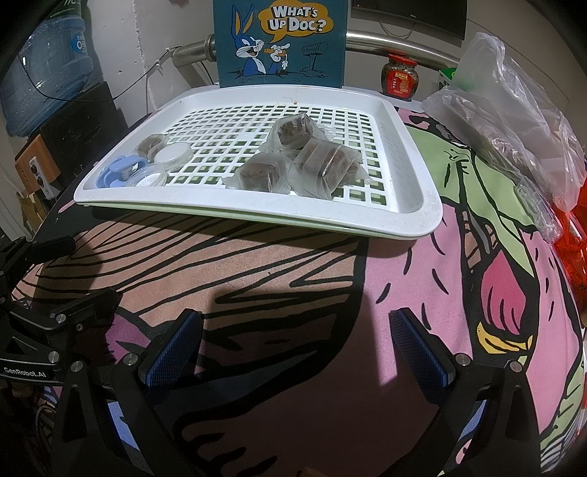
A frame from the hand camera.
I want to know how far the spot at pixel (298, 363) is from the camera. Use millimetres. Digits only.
99
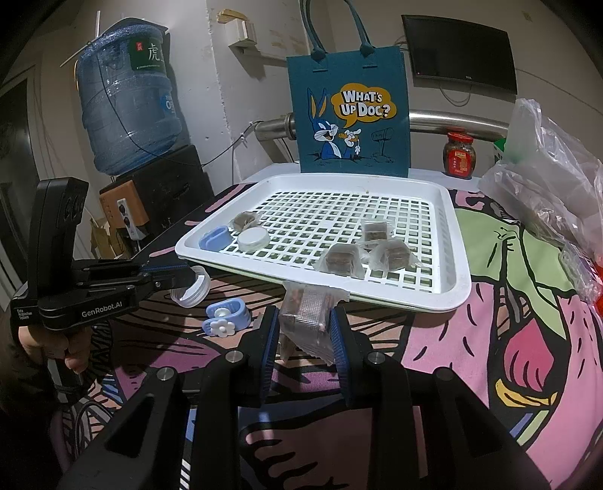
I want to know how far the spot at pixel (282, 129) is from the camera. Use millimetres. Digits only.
583
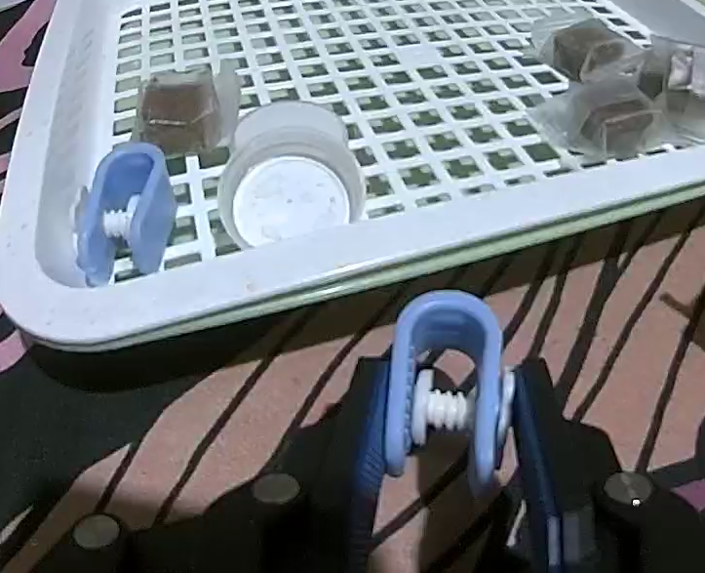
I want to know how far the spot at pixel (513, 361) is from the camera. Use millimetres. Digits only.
162
